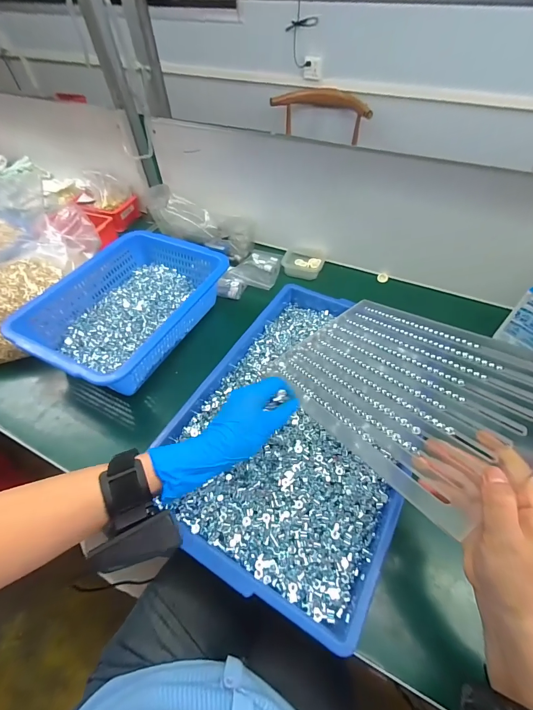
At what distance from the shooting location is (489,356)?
1.180 ft

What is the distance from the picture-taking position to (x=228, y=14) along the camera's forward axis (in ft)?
5.376

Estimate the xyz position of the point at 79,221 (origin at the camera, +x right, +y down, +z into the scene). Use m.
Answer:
(-0.375, -0.267, 0.660)

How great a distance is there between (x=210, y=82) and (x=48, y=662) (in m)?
2.506

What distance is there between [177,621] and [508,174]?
1.013 meters

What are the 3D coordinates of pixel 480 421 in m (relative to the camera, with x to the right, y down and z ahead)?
(0.201, 0.063, 0.310)

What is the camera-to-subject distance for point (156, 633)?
0.413 m

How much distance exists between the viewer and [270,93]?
1774 millimetres

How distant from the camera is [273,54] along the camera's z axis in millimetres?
1677

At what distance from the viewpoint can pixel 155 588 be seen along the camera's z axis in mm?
453

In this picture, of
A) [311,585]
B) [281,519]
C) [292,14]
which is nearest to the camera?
[311,585]

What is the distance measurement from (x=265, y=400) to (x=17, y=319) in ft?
1.314

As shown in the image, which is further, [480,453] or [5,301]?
[5,301]

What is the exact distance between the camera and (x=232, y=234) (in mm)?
729

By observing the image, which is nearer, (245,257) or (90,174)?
(245,257)

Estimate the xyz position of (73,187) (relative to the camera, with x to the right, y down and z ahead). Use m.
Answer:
(-0.503, -0.437, 0.859)

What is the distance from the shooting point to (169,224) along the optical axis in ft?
2.265

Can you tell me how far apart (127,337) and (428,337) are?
0.450m

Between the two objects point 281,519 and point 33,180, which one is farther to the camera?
point 33,180

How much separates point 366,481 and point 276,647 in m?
0.252

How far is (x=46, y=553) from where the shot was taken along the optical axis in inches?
10.21

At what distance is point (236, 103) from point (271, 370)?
1.954 m

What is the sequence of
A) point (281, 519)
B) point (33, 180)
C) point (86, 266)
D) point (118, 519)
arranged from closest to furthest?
1. point (118, 519)
2. point (281, 519)
3. point (86, 266)
4. point (33, 180)
